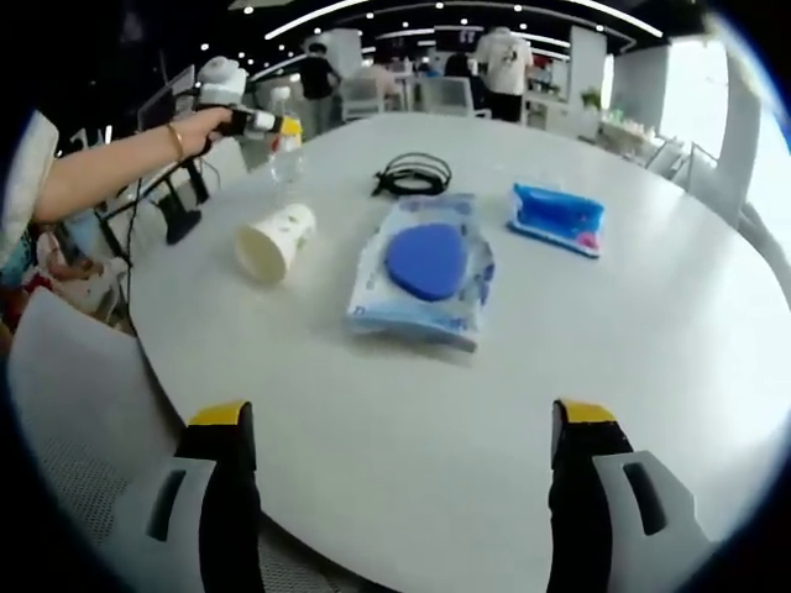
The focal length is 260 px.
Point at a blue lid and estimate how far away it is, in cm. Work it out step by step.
Position in the image: (424, 266)
Edge pixels: (383, 261), (465, 261)
Span in pixels = 465 - 383 = 82 px
Physical span ≈ 7.9 cm
Depth = focal length × physical span / span in pixels = 260 × 7.9 / 82 = 25.0 cm
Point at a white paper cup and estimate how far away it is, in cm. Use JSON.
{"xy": [274, 240], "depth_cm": 22.4}
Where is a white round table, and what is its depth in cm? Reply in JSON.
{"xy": [593, 358], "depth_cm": 17.3}
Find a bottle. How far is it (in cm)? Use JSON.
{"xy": [283, 151], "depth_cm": 35.0}
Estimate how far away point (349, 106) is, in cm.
245.7
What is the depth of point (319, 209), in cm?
36.4
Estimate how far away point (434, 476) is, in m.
0.134
